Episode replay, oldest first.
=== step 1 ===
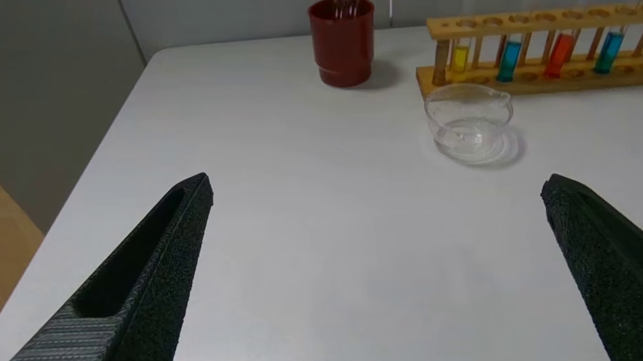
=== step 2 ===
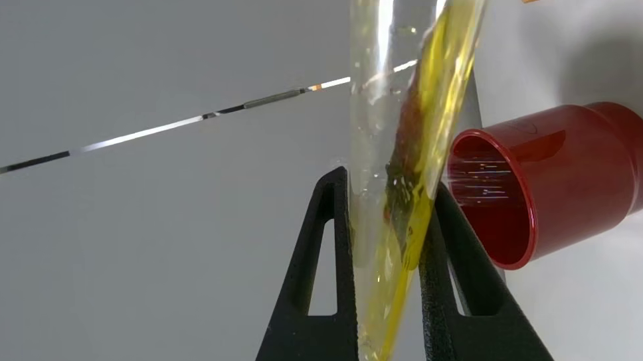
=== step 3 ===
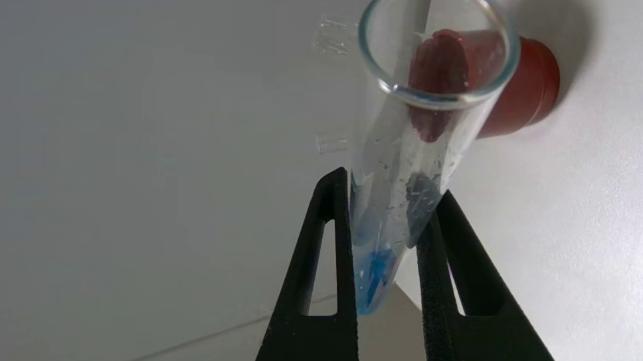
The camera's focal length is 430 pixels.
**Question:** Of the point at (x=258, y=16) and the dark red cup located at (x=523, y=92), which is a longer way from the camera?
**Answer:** The point at (x=258, y=16)

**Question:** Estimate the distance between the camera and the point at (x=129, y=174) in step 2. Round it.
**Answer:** About 34 centimetres

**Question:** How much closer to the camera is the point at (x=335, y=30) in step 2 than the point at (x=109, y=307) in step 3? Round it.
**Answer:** 8 centimetres

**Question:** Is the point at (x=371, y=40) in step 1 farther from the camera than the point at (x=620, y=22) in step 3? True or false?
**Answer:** True

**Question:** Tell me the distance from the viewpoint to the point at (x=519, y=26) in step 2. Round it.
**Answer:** About 30 centimetres

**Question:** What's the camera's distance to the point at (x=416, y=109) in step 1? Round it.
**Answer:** About 51 centimetres

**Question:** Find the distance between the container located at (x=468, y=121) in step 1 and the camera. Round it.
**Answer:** About 48 centimetres

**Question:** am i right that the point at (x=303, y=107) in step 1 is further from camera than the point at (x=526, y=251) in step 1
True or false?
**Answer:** True

